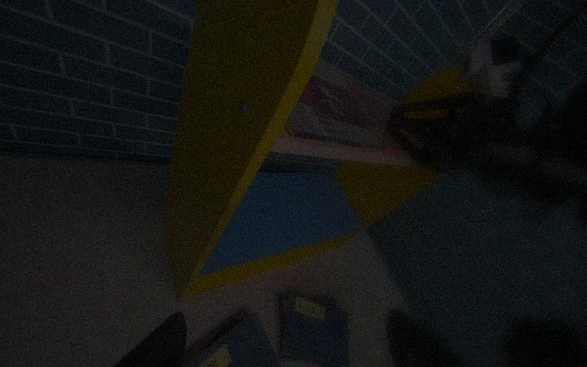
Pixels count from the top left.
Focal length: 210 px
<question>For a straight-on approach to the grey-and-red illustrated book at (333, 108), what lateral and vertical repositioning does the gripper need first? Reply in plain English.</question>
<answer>Shift it 6 centimetres to the right and 7 centimetres up.</answer>
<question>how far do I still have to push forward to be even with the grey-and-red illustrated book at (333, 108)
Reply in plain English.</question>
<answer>18 centimetres more.</answer>
